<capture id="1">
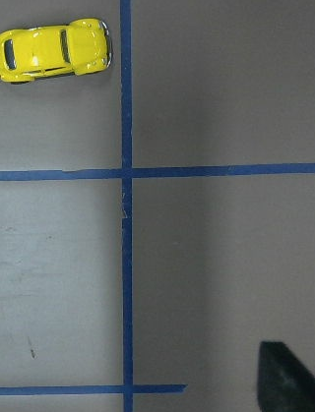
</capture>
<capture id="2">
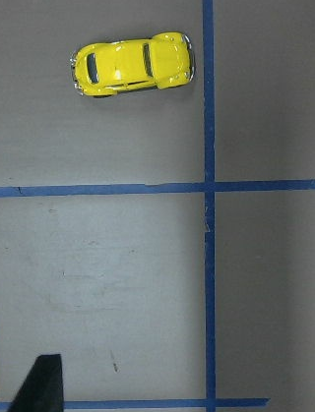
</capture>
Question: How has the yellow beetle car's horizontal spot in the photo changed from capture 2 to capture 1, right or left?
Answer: left

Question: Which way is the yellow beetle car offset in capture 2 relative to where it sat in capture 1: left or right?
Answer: right

